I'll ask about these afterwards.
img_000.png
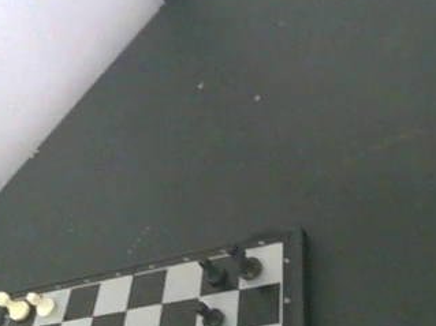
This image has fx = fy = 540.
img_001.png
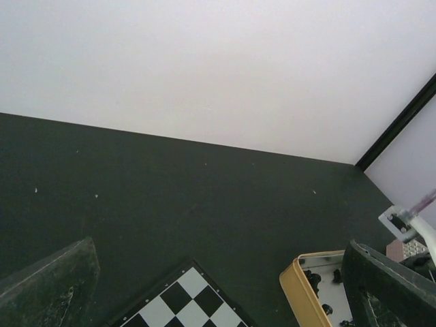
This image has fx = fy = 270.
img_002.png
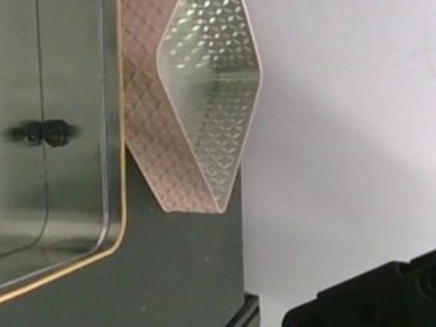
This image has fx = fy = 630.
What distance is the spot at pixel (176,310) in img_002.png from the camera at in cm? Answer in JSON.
{"answer_cm": 55.2}
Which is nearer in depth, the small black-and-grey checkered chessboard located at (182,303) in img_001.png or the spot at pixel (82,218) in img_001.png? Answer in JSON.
{"answer": "small black-and-grey checkered chessboard located at (182,303) in img_001.png"}
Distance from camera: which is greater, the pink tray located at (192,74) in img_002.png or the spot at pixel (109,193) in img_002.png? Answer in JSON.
{"answer": "pink tray located at (192,74) in img_002.png"}
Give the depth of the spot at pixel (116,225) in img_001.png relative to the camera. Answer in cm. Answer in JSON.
{"answer_cm": 40.9}
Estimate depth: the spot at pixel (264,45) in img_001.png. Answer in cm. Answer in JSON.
{"answer_cm": 57.5}
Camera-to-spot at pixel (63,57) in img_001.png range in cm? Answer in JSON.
{"answer_cm": 48.4}
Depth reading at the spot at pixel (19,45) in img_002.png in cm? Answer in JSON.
{"answer_cm": 34.2}
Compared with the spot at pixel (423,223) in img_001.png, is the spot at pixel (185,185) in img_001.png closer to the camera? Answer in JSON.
{"answer": false}
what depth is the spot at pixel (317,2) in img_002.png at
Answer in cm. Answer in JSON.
{"answer_cm": 71.1}
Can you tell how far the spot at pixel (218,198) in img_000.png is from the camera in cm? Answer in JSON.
{"answer_cm": 46.3}
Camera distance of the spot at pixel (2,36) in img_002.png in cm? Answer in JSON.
{"answer_cm": 32.8}
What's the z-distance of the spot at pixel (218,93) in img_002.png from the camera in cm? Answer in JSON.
{"answer_cm": 60.8}
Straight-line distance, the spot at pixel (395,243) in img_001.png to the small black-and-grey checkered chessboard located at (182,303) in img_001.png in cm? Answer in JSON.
{"answer_cm": 51.5}
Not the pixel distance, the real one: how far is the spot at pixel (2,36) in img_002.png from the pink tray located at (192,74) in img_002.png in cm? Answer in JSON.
{"answer_cm": 27.7}
